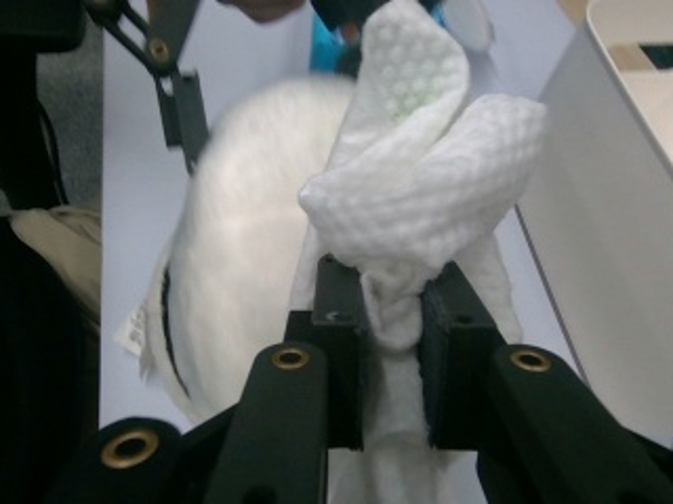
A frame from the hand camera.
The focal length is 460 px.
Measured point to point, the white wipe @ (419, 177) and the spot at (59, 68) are 1.602 metres apart.
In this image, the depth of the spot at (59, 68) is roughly 1.343 metres.
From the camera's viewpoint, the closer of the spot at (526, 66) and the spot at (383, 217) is the spot at (383, 217).
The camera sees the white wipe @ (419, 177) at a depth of 0.082 metres.
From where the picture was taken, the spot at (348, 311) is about 0.078 metres away.
